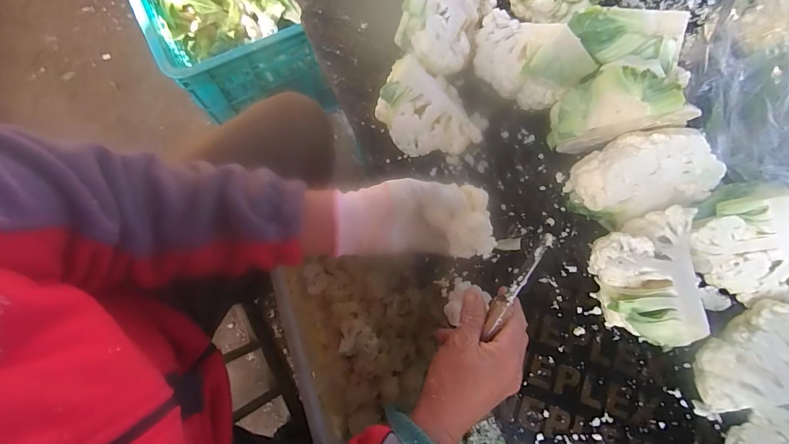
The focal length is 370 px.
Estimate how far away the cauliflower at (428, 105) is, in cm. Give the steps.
Endpoints: (395, 61), (459, 154)
True size ≈ 13.3 cm
Apparent size = √((459 − 395)² + (154 − 61)²) = 113 px
Depth = focal length × true size / apparent size = 370 × 13.3 / 113 = 43.5 cm
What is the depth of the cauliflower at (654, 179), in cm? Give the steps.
Endpoints: (570, 198), (711, 150)
True size ≈ 16.7 cm
Apparent size = √((711 − 570)² + (198 − 150)²) = 149 px
Depth = focal length × true size / apparent size = 370 × 16.7 / 149 = 41.5 cm
